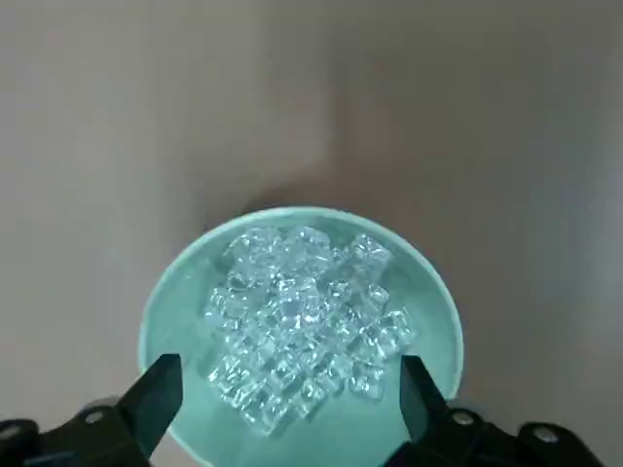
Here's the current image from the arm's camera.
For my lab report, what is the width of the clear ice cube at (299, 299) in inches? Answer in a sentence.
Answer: In reality, the clear ice cube at (299, 299) is 0.8 inches wide.
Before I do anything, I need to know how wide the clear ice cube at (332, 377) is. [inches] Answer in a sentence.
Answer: The real-world width of the clear ice cube at (332, 377) is close to 0.5 inches.
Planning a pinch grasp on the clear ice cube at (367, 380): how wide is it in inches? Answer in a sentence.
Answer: The clear ice cube at (367, 380) has a width of 0.7 inches.
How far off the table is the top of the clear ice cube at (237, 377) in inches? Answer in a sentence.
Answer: Measured up from the table, the highest point of the clear ice cube at (237, 377) is at 0.9 inches.
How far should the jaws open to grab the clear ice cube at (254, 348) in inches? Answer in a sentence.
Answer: The estimated width of the clear ice cube at (254, 348) is 0.7 inches.
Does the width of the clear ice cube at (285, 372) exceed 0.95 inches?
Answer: no
